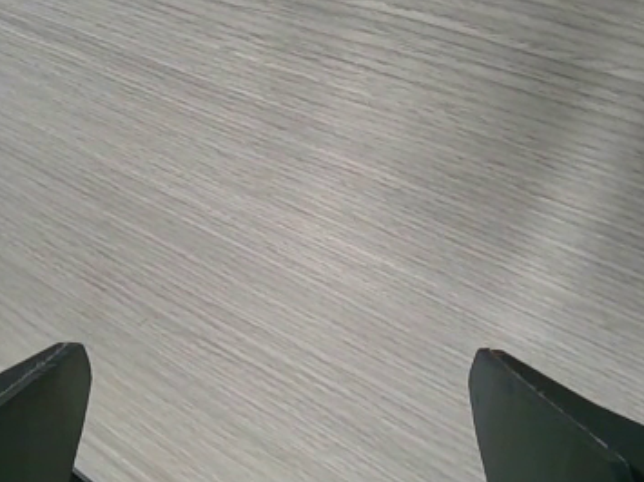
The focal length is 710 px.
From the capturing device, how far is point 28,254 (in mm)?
365

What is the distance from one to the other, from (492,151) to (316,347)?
0.105m

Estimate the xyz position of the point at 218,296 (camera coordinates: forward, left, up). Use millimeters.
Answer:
(303, 44, -24)

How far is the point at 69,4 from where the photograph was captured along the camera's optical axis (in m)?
0.309

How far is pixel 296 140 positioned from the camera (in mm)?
265

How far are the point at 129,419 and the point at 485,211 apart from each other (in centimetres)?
21.8

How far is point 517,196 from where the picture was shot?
0.747 feet

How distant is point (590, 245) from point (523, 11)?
0.238ft

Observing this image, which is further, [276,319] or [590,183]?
[276,319]

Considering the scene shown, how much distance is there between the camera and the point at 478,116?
8.99 inches

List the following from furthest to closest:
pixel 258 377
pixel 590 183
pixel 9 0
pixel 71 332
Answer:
1. pixel 71 332
2. pixel 9 0
3. pixel 258 377
4. pixel 590 183

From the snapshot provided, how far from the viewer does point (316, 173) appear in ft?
0.865

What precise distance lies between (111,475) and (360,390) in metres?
0.174

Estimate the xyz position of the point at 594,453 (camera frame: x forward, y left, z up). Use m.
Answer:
(0.090, -0.034, -0.027)

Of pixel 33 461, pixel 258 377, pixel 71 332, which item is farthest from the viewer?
pixel 71 332

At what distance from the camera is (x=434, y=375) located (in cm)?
25.8

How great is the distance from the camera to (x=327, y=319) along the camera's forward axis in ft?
0.907

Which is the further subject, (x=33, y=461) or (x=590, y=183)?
(x=590, y=183)

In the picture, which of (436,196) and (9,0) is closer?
(436,196)

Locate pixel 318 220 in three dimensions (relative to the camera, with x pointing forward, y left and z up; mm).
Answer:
(268, 2, 8)

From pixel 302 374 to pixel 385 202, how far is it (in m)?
0.083

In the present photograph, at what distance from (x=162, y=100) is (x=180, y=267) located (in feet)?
0.235

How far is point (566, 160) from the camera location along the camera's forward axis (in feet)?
0.714
